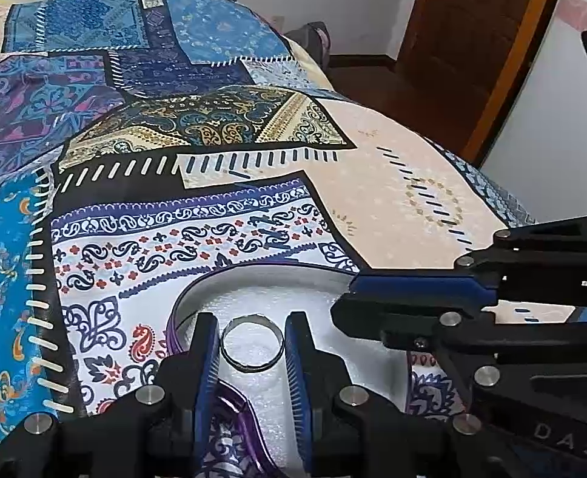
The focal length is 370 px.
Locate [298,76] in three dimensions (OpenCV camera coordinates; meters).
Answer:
(0.012, -0.276, 0.595)

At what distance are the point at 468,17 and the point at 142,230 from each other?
1.930 m

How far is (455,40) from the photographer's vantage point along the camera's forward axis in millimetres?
1582

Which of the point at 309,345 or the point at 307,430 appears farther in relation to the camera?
the point at 309,345

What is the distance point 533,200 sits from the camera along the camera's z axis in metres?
1.019

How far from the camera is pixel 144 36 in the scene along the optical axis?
53.7 cm

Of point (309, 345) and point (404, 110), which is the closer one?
point (309, 345)

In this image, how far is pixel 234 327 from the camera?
13.5cm

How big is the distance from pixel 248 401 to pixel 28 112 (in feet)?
1.483

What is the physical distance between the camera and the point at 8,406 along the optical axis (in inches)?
4.56

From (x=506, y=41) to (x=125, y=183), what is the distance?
1.762 meters

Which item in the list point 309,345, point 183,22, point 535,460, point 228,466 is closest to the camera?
point 535,460

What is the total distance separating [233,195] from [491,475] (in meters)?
0.207

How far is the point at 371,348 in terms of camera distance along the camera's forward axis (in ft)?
0.478

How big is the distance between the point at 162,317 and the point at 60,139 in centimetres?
24.0

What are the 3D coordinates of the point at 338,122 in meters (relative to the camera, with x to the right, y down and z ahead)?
(0.044, -0.109, 0.339)

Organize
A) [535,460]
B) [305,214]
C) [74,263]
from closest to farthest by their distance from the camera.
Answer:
1. [535,460]
2. [74,263]
3. [305,214]

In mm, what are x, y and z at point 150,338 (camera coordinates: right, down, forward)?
(-65, 47, 160)

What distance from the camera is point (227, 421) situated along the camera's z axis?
0.133 metres

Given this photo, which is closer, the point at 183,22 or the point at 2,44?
the point at 2,44

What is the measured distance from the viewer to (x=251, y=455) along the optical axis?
4.26 inches

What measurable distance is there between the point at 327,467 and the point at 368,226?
19.4 centimetres

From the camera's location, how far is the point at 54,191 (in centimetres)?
19.2
